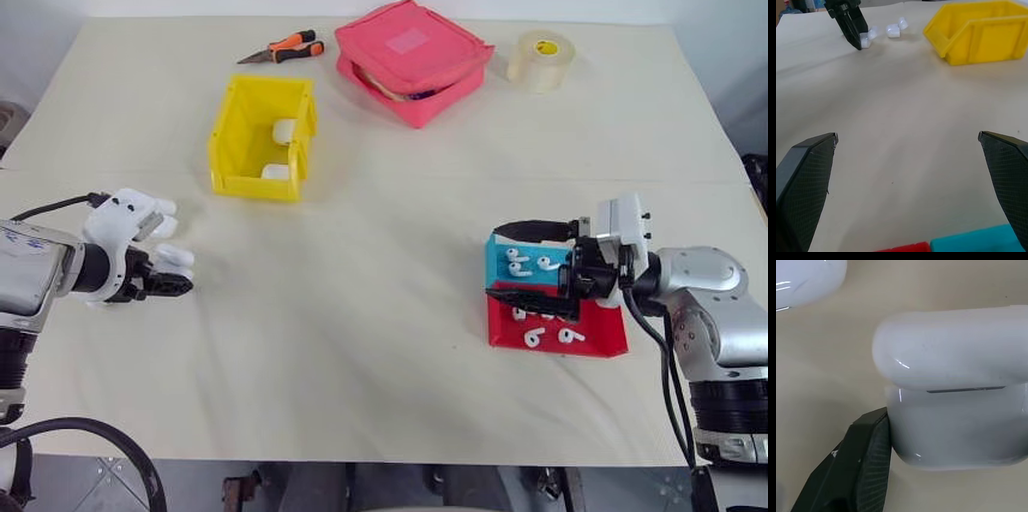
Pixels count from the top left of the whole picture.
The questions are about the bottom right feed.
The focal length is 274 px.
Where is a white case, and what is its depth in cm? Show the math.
Location: (965, 394)
Opposite edges: (964, 310), (974, 467)
Size in pixels = sqrt((974 - 964)^2 + (467 - 310)^2) = 157 px
Physical size: about 4.8 cm
Distance from the camera = focal length * physical size / size in pixels = 274 * 4.8 / 157 = 8.4 cm
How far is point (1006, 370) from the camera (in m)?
0.069
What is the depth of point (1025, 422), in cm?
8.3
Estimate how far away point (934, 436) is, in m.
0.085
